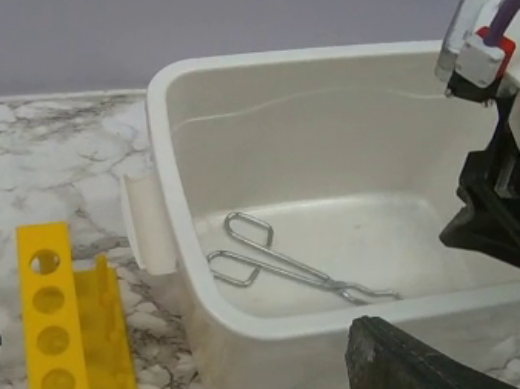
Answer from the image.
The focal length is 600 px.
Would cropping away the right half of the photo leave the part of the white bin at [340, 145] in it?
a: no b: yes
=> a
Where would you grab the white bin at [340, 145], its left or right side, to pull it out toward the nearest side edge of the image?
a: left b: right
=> b
